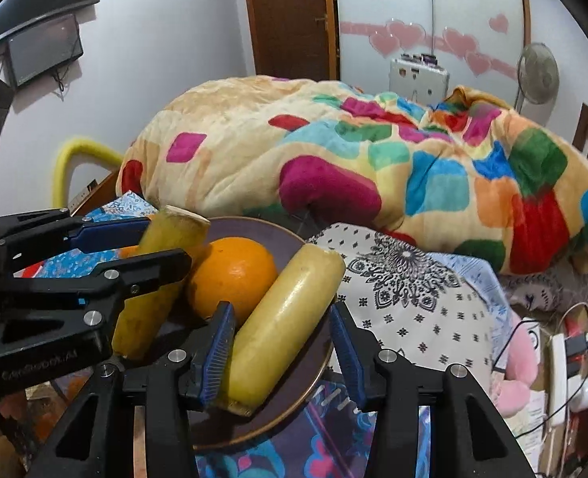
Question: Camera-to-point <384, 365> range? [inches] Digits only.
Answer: 2.8

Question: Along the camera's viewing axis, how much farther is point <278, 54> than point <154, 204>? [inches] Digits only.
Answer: 58.4

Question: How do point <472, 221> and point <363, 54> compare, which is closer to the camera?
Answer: point <472, 221>

